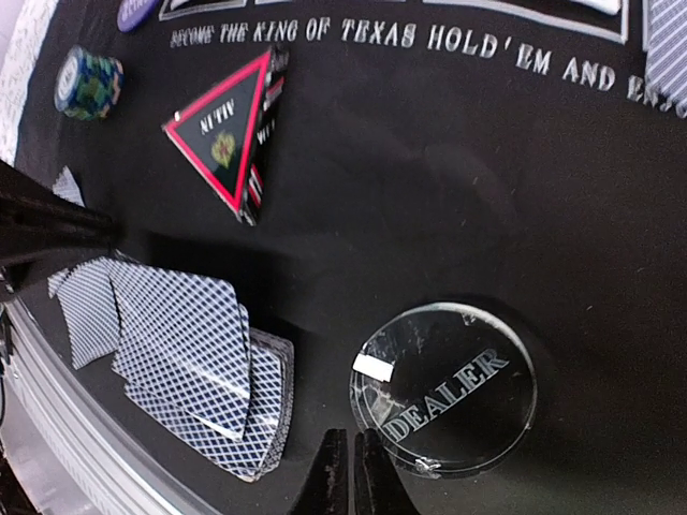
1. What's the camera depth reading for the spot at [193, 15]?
14.8 centimeters
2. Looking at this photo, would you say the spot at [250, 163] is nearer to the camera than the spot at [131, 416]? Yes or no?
Yes
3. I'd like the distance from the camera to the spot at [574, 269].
9.2 centimeters
